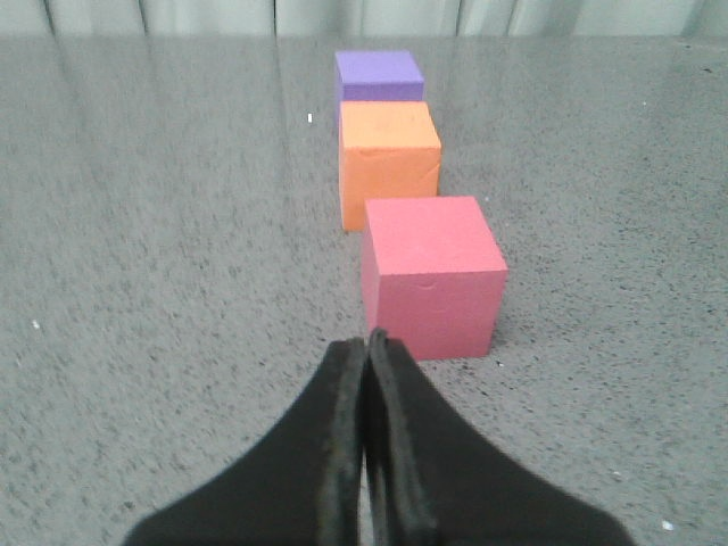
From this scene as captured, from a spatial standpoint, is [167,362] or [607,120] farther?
[607,120]

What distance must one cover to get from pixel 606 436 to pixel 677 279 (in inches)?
5.26

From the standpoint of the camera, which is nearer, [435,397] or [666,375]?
[435,397]

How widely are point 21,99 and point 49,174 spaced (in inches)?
5.66

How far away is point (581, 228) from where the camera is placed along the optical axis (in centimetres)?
37.8

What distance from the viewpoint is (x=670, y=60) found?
0.63 metres

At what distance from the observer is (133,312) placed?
1.000 ft

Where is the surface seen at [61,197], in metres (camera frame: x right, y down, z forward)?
(-0.208, -0.035, 0.387)

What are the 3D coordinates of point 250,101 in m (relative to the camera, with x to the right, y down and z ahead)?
(-0.105, -0.134, 0.515)

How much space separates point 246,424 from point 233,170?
224 millimetres

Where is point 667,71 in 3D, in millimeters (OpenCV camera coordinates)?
(324, -189, 603)

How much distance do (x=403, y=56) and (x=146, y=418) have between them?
1.077 feet

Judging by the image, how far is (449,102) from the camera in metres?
0.53

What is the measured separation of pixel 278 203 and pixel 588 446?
24.4cm

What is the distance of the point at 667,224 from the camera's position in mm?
383

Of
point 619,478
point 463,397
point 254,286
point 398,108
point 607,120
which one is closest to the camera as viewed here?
point 619,478

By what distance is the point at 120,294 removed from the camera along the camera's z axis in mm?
315

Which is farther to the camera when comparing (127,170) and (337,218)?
(127,170)

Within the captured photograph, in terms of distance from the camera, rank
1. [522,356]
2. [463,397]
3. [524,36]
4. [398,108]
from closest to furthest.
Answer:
[463,397], [522,356], [398,108], [524,36]

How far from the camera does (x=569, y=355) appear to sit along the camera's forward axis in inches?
11.43

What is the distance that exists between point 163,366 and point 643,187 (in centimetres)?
35.5

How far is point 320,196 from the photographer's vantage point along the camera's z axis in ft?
1.31

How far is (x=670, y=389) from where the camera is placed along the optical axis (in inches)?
10.85
